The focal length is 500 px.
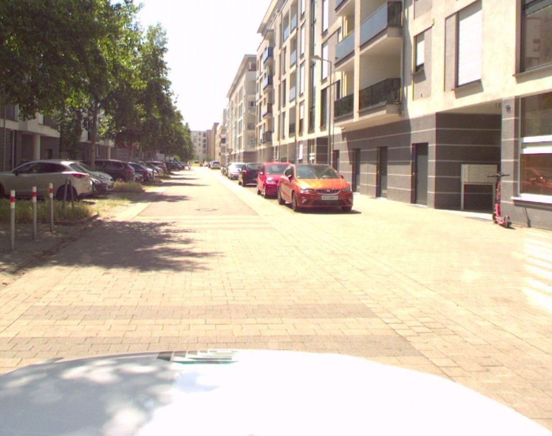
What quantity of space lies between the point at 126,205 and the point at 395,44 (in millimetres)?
12237

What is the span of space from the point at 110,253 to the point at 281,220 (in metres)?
5.87

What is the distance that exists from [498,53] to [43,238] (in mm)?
11810

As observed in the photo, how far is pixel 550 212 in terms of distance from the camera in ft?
39.2

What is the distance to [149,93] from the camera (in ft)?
115

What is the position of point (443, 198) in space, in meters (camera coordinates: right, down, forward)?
(5.12, -0.68, 17.09)

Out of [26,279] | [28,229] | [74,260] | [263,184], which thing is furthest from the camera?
[263,184]

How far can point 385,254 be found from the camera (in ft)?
28.3

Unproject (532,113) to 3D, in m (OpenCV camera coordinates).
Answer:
(6.01, -2.55, 13.10)

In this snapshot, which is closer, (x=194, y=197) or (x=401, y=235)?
(x=401, y=235)

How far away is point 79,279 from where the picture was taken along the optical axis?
20.9ft

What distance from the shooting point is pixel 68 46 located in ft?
34.8

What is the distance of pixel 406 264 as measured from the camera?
784 cm

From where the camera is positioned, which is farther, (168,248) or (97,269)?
(168,248)

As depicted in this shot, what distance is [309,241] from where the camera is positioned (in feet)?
32.2

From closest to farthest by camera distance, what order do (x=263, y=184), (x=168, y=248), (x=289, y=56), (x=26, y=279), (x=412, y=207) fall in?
1. (x=26, y=279)
2. (x=168, y=248)
3. (x=412, y=207)
4. (x=263, y=184)
5. (x=289, y=56)

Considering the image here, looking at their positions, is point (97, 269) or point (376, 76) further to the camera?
point (376, 76)

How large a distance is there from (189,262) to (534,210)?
8.47 meters

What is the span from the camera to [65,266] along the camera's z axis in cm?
715

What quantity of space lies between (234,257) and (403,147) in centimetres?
1273

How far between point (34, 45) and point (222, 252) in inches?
263

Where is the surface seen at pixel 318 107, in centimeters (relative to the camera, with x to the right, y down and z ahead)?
(241, -694, 3199)

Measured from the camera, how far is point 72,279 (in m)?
6.37
